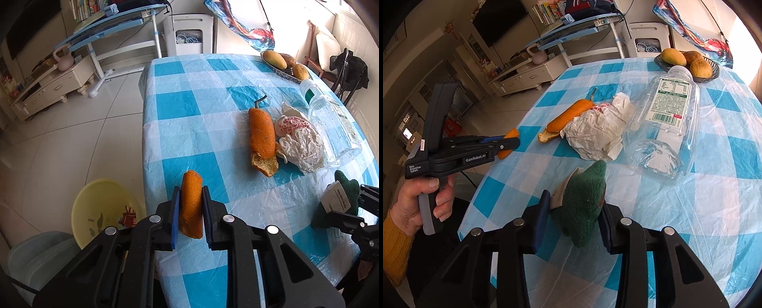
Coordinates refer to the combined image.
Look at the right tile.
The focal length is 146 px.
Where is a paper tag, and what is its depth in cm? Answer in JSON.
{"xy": [584, 198], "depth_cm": 9.2}
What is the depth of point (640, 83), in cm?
20.6
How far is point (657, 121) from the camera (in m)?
0.082
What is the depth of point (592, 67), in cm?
31.4
